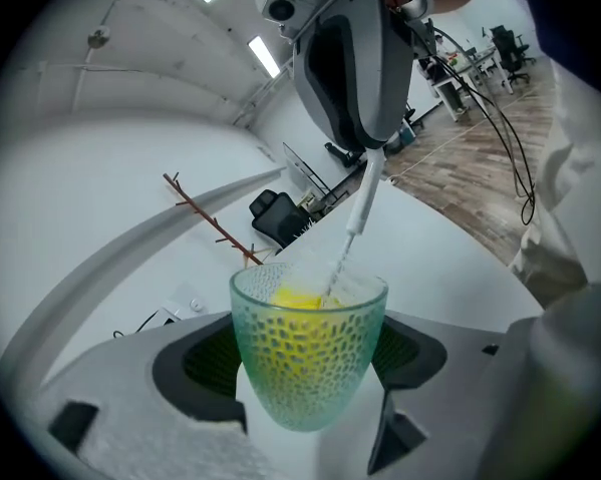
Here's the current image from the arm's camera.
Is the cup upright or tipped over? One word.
Upright
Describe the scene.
A gripper holds a textured, translucent drinking vessel with something yellow inside, while another robot arm above dips a white-handled tool into it. Behind them is a bright room with white surfaces, a wooden floor, and desks and chairs in the distance.
Give me the depth of the spot at (355, 248). (in centimetres) Answer in a sentence.
It's roughly 33 cm from the lens.
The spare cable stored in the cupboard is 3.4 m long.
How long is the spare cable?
3.4 m
Which one is less deep in the scene, the spot at (196, 304) or the spot at (435, 295)? Answer in a sentence.
The spot at (435, 295) is in front.
What's the depth of the green cup @ (308, 342) in this frame? (in centimetres) Answer in a sentence.
The green cup @ (308, 342) sits about 7 cm away.
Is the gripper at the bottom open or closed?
It is closed around the cup.
